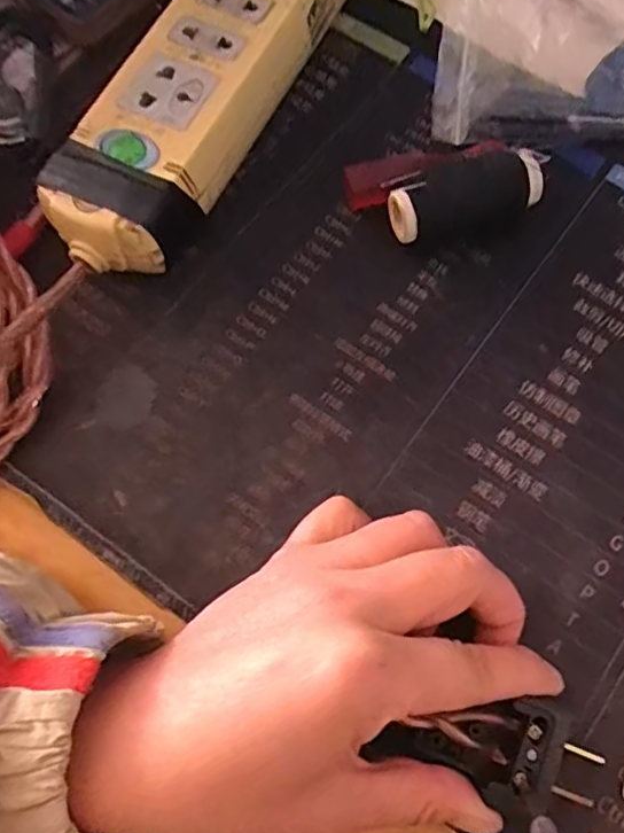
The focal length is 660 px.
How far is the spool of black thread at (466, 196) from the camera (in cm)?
28.1
